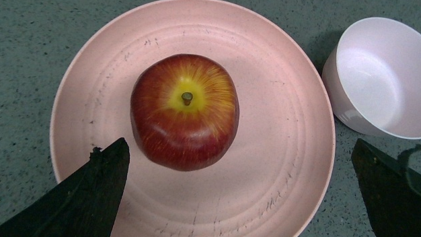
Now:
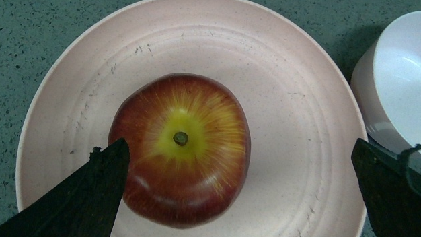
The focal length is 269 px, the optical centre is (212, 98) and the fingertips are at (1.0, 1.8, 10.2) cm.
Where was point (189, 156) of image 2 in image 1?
[193, 109]
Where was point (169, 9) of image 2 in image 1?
[174, 10]
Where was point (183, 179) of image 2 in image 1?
[189, 125]
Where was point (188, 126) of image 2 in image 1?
[193, 89]
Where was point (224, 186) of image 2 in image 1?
[220, 132]
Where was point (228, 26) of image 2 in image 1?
[221, 26]
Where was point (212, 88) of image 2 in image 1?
[211, 63]
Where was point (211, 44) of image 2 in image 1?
[207, 40]
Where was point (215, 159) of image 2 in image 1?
[213, 111]
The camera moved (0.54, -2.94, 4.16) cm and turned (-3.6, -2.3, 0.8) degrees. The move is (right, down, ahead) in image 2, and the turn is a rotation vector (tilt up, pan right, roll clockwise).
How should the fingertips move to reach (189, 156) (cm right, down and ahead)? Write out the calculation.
Same point in image 1: (193, 109)
Lens distortion: small
Corrected for the turn = (193, 109) rotated by (3.6, 2.3, -0.8) degrees = (204, 92)
Disparity in y = 92 - 156 = -64 px
Pixels from centre = 92 - 98 = -6 px
Depth = (focal length * move down - pixels from centre * move ahead) / disparity = (269 * (-2.94) - (-6) * 4.16) / (-64) = (-790.86 - (-24.96)) / (-64) = -765.9 / (-64) = 12.0 cm
Right of the camera = (x - centre x) * depth / focal length = (189 - 212) * 12.0 / 269 = -1.0 cm
Down from the camera = (y - centre y) * depth / focal length = (156 - 98) * 12.0 / 269 = 2.6 cm
From the fingertips = (right, down, depth) - fingertips = (-1.0, 2.6, 12.0) - (1.0, 1.8, 10.2) = (-2.0, 0.8, 1.8) cm
Would the fingertips close on that exact spot? maybe
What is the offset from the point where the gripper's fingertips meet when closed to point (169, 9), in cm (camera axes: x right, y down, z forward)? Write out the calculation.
Same point in image 1: (174, 10)
Lens distortion: small
Corrected for the turn = (174, 10) rotated by (3.6, 2.3, -0.8) degrees = (183, -8)
Disparity in y = -8 - 9 = -17 px
Pixels from centre = -8 - 98 = -106 px
Depth = (focal length * move down - pixels from centre * move ahead) / disparity = (269 * (-2.94) - (-106) * 4.16) / (-17) = (-790.86 - (-440.96)) / (-17) = -349.9 / (-17) = 20.6 cm
Right of the camera = (x - centre x) * depth / focal length = (169 - 212) * 20.6 / 269 = -3.3 cm
Down from the camera = (y - centre y) * depth / focal length = (9 - 98) * 20.6 / 269 = -6.8 cm
From the fingertips = (right, down, depth) - fingertips = (-3.3, -6.8, 20.6) - (1.0, 1.8, 10.2) = (-4.3, -8.6, 10.4) cm
Would the fingertips close on that exact spot? no
